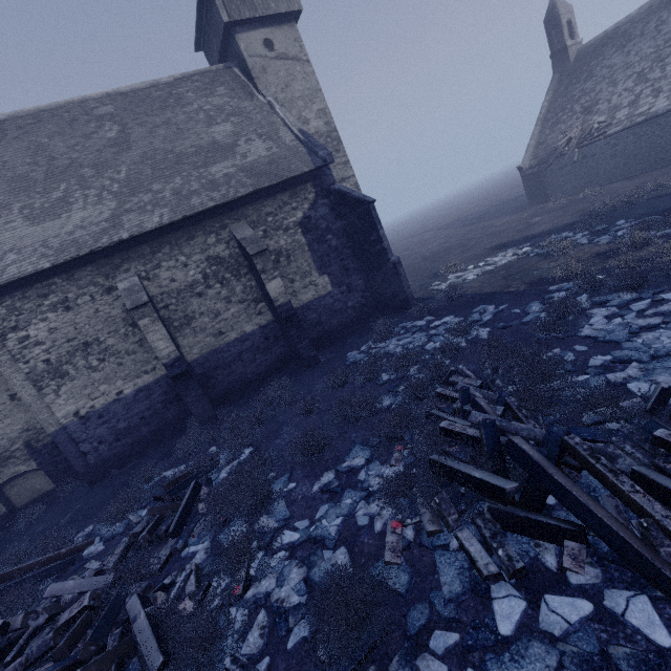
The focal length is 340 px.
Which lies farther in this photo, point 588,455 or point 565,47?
point 565,47

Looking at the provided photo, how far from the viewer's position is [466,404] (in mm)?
6000

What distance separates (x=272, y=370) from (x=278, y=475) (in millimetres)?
6776

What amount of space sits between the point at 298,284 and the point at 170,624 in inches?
441

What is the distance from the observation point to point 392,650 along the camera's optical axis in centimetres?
348

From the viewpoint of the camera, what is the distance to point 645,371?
213 inches

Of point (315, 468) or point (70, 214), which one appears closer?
point (315, 468)

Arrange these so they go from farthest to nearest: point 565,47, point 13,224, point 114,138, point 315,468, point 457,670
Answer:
1. point 565,47
2. point 114,138
3. point 13,224
4. point 315,468
5. point 457,670

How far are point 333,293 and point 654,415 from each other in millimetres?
11350

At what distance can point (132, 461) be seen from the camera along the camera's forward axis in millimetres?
11984

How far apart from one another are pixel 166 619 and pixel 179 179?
43.1ft

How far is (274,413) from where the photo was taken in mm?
10078

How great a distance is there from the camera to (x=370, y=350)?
11820mm

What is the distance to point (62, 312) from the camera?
10883 mm

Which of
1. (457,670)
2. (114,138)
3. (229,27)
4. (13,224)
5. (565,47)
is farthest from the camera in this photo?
(565,47)

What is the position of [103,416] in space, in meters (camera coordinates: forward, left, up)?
(11.54, 7.99, -2.79)

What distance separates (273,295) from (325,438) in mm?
6499

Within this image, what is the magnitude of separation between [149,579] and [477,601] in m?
5.67

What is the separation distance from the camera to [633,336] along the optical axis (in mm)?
6375

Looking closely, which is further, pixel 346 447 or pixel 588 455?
pixel 346 447

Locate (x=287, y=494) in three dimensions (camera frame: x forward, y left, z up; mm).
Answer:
(6570, 934, -3111)

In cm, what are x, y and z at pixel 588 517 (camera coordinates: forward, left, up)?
(351, -265, -191)

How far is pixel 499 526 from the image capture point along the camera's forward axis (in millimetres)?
3947
